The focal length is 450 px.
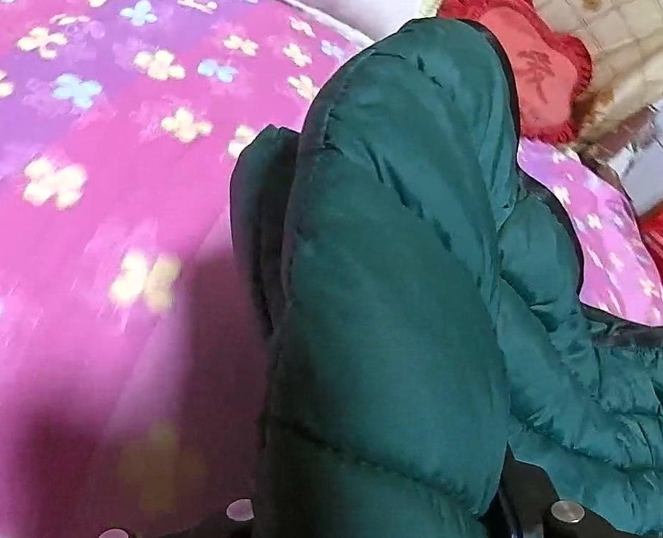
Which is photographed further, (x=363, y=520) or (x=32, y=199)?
(x=32, y=199)

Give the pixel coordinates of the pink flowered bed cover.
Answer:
(11,174)

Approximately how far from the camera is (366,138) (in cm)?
8.8

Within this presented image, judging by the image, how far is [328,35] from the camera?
551 mm

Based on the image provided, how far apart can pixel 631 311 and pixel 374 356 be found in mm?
798

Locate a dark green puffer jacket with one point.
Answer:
(399, 255)

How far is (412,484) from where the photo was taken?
0.205 ft

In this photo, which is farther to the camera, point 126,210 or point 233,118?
point 233,118

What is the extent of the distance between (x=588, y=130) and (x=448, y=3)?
461 mm

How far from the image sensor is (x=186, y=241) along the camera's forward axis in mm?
253

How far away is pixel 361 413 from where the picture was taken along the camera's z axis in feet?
0.213

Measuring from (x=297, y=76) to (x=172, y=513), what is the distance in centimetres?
41.0

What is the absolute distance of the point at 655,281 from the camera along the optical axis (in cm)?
76.6

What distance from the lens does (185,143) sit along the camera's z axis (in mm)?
296

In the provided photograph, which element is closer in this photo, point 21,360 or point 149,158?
point 21,360

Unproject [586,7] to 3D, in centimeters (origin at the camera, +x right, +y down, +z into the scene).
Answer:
(54.7, -63.5, 77.7)

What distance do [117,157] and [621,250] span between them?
0.903m

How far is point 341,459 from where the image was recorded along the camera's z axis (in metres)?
0.062

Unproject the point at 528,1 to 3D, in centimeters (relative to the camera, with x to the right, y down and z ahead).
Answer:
(40.4, -61.8, 79.6)
